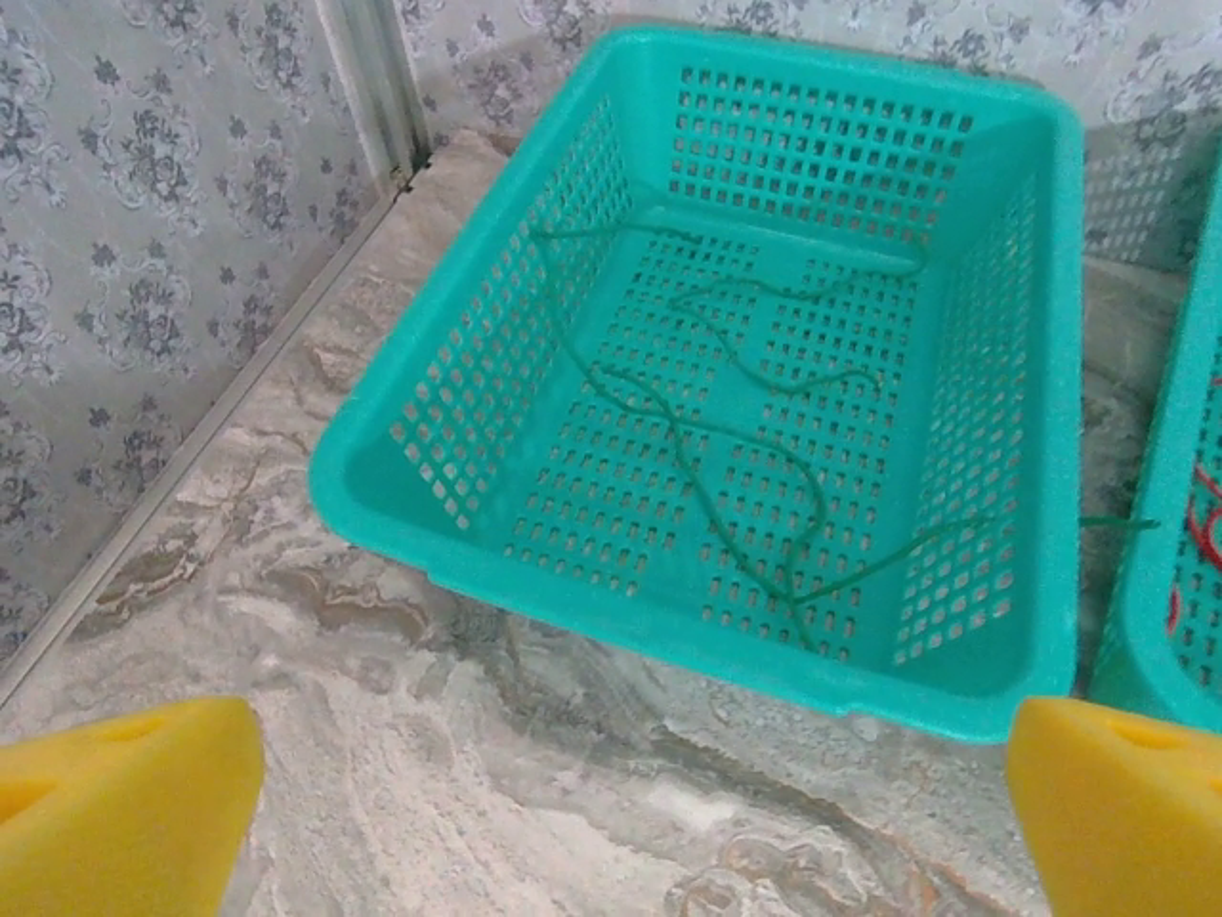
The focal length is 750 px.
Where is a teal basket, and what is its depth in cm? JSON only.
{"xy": [478, 362], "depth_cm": 34.4}
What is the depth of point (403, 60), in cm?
52.3
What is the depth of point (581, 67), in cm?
40.7
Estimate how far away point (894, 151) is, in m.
0.425
